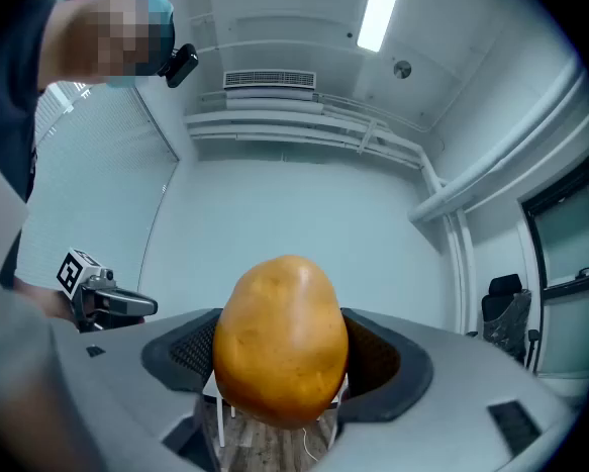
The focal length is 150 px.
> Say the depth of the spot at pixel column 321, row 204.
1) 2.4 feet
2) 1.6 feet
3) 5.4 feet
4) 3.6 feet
3
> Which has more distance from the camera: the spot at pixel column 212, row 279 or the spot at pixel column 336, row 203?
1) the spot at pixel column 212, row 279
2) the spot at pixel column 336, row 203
2
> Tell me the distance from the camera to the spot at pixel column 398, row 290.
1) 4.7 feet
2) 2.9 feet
1
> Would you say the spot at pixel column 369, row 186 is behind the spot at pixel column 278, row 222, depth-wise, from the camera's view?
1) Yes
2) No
1
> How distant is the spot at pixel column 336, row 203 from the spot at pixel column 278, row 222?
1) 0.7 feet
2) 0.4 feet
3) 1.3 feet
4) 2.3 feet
4
